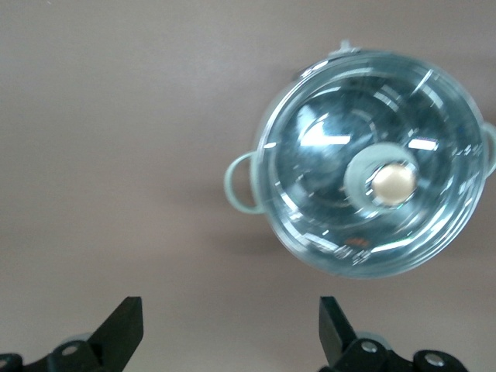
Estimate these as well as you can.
What move in the plane at right angles to the fingers makes the tool tip face the tan knob head-on?
About 0.135 m right and 0.059 m up.
What forward distance along the approach axis separates the fingertips from the tan knob?
0.104 m more.
